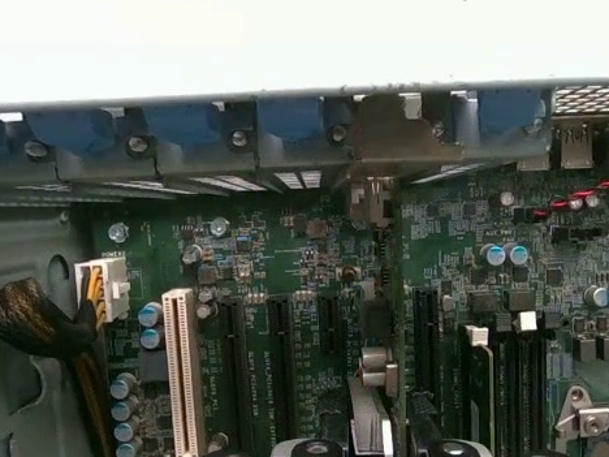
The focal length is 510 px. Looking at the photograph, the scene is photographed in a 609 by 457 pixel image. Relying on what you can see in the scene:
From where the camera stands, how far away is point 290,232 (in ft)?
0.711

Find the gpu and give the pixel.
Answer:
[372,388]

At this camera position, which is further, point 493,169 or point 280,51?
point 493,169

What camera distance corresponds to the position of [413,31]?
0.065m

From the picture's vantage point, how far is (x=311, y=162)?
108mm

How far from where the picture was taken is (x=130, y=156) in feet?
0.353

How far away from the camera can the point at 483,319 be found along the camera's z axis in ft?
0.696

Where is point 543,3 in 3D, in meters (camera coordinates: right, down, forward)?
(0.030, -0.029, 0.064)

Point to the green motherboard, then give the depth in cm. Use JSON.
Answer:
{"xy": [258, 244], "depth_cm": 21.7}

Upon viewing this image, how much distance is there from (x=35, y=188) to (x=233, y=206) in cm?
9.5

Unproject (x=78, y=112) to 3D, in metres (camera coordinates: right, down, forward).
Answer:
(-0.039, -0.020, 0.094)

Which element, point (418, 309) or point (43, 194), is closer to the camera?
point (43, 194)

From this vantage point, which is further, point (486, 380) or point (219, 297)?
point (219, 297)

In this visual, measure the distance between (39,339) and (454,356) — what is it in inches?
6.16

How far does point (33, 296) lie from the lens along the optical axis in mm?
154

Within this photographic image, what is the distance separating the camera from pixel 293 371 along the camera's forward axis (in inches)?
8.48

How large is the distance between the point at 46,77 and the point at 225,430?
185 millimetres

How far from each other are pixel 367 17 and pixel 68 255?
18.1 centimetres

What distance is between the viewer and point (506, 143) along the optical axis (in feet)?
0.348
